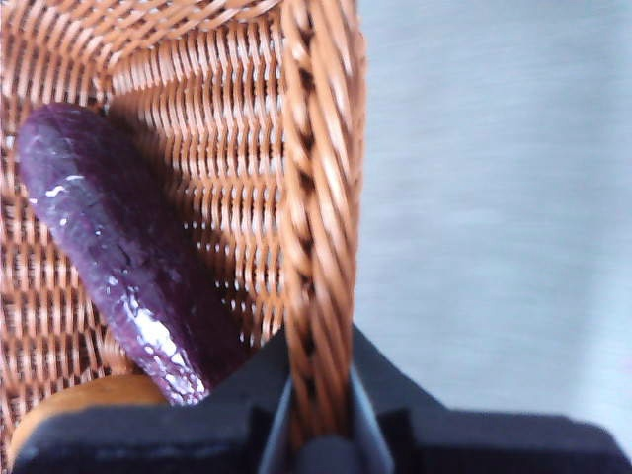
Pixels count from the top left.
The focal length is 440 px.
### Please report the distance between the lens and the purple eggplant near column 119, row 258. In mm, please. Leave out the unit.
163

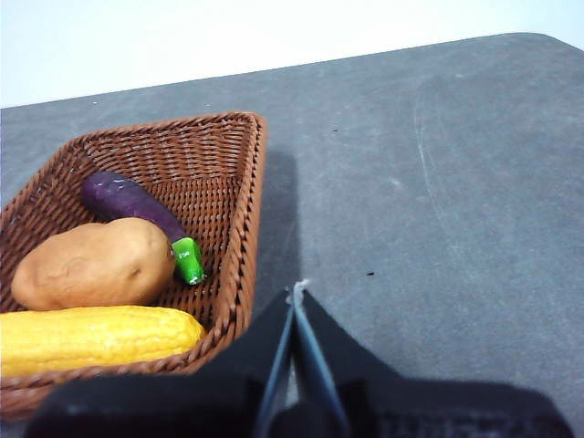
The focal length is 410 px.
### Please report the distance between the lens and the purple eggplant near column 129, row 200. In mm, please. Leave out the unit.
308

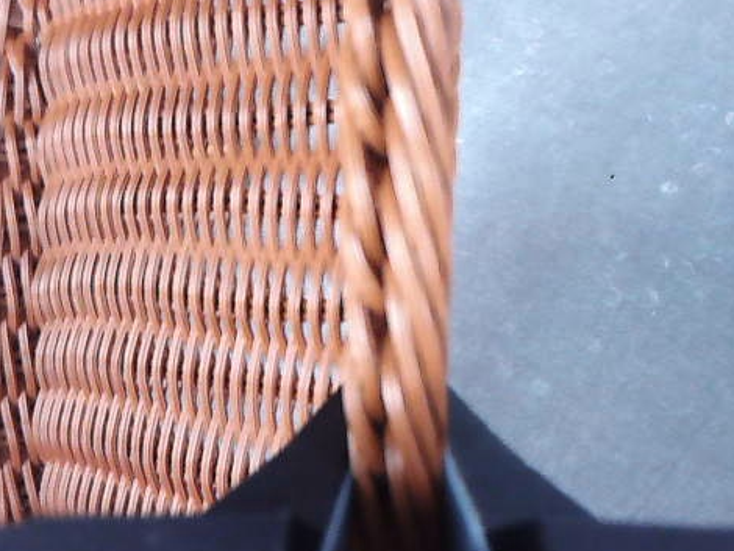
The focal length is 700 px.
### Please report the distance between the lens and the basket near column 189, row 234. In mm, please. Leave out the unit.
199

